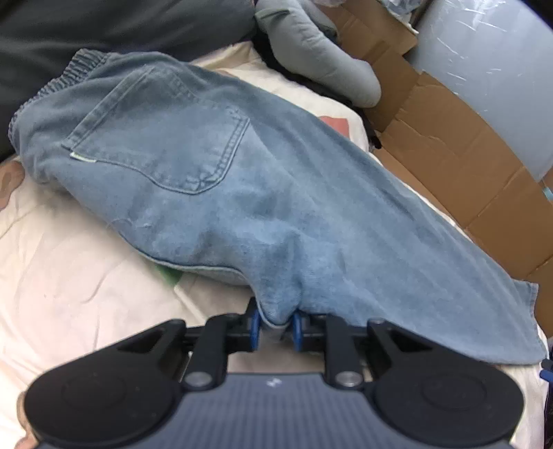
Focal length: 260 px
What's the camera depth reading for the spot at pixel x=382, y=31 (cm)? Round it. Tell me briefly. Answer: 37 centimetres, roughly.
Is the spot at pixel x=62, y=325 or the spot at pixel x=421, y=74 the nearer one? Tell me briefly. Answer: Looks like the spot at pixel x=62, y=325.
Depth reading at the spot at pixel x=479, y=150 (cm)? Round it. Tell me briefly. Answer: About 40 centimetres.
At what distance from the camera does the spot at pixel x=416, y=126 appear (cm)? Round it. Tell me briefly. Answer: It's 48 centimetres away.
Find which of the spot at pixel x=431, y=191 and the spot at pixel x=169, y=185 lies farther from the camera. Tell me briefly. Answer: That would be the spot at pixel x=431, y=191.
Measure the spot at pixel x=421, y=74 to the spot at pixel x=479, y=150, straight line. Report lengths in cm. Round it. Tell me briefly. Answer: Roughly 20 centimetres in a straight line.
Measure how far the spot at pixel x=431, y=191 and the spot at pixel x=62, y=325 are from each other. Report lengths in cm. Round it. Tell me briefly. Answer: I get 67 centimetres.
